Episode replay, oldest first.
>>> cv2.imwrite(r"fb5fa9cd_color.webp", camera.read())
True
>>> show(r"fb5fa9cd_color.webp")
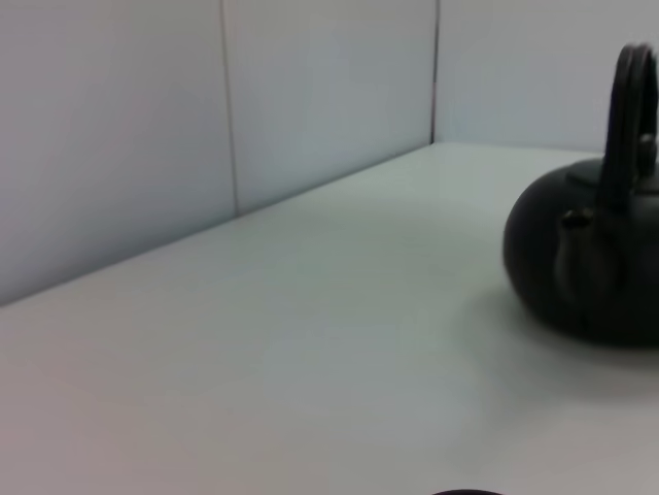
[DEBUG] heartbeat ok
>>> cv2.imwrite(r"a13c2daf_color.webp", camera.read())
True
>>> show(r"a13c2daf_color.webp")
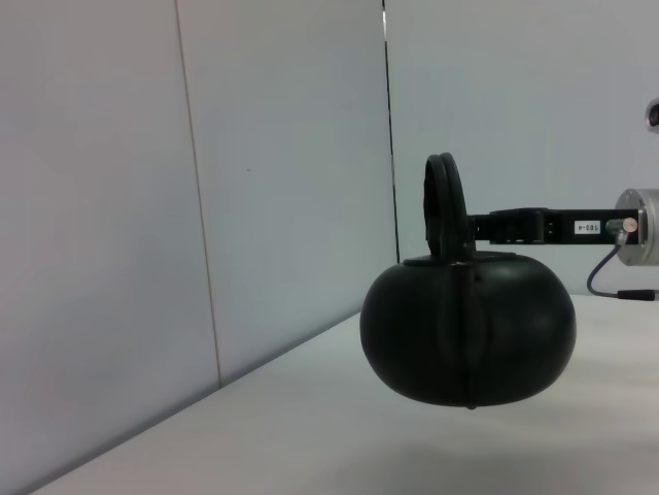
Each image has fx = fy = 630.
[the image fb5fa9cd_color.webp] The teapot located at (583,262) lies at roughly 0.290 meters from the camera.
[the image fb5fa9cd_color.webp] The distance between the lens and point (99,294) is 0.451 meters.
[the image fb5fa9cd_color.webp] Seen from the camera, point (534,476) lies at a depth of 0.256 meters.
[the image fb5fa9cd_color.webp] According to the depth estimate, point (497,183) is 0.699 meters from the camera.
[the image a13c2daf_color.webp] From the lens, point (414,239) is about 0.965 meters away.
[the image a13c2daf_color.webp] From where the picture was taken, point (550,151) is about 0.833 meters away.
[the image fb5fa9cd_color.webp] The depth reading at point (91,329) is 0.400 meters.
